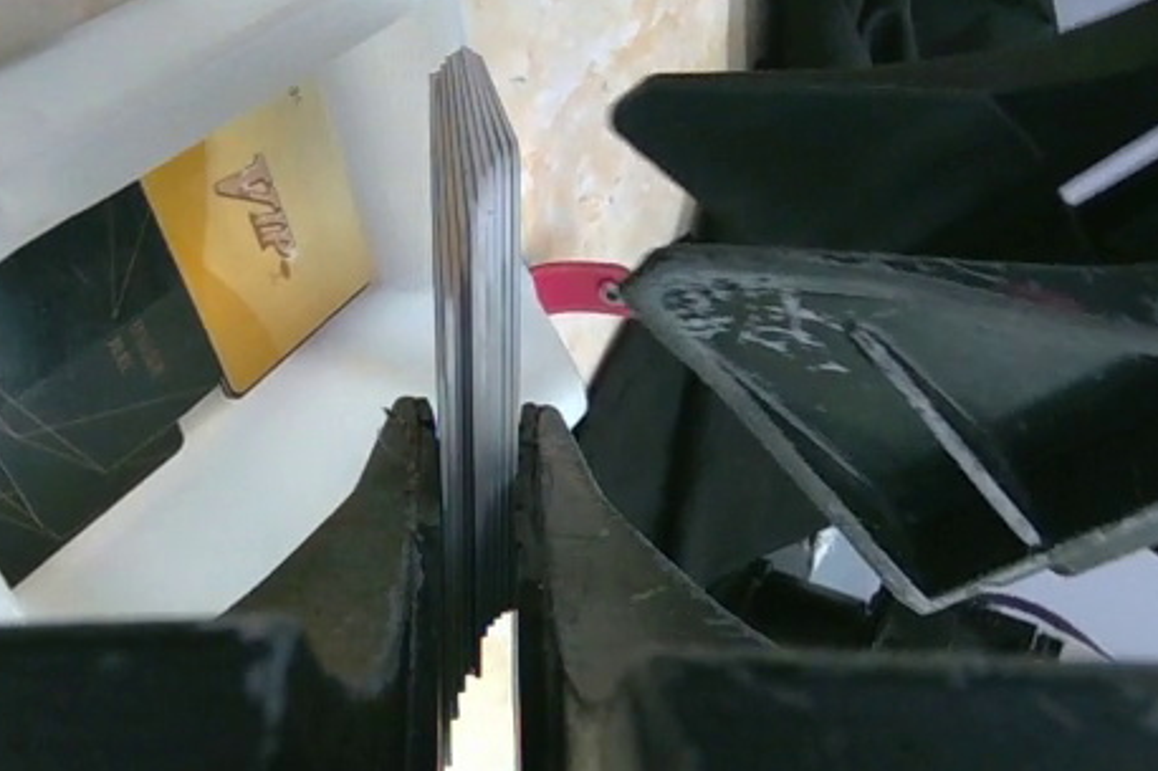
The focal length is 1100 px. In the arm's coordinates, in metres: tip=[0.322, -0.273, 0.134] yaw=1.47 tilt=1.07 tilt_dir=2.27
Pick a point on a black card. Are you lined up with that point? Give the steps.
Black card: at (69, 357)
Where the gripper would land if lowered vertically: (38, 315)
Error right in the picture ≈ 0.007 m
Error up in the picture ≈ -0.009 m
Picture right, in the arm's axes = (cos(yaw), sin(yaw)) = (cos(1.47), sin(1.47)) = (0.101, 0.995)
Picture up, in the arm's axes = (-sin(yaw), cos(yaw)) = (-0.995, 0.101)
Move = error right · picture right + error up · picture up = 0.007 · (0.101, 0.995) + (-0.009) · (-0.995, 0.101) = (0.010, 0.006) m
Target = tip + move = (0.322, -0.273) + (0.010, 0.006) = (0.332, -0.267) m
Length of the move = √(0.010² + 0.006²) = 0.012 m
Lined up (within 0.02 m)? 0.012 < 0.02, so yes
